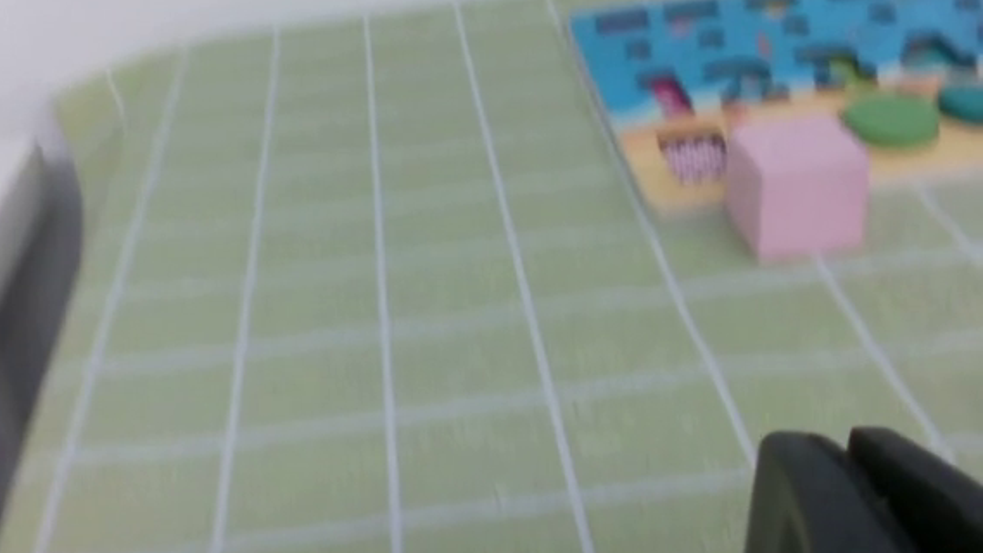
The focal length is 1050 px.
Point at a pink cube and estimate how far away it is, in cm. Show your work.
Location: (797, 173)
Endpoints: (727, 193), (868, 181)
Span in pixels = √((868 − 727)² + (193 − 181)²) = 142 px
Physical span ≈ 4.8 cm
Depth = focal length × physical span / span in pixels = 1050 × 4.8 / 142 = 35.5 cm
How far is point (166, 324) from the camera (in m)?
0.380
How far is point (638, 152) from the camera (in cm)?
43.8
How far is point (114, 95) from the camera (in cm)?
56.3
